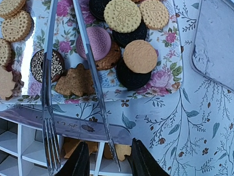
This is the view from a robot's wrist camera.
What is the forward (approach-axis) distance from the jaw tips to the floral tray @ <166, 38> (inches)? Around 5.5 in.
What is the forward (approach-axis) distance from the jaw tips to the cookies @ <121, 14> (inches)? Around 4.8 in.
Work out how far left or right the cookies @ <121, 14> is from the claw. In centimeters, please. Right: 1.6 cm.
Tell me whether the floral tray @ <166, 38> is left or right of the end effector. Right.
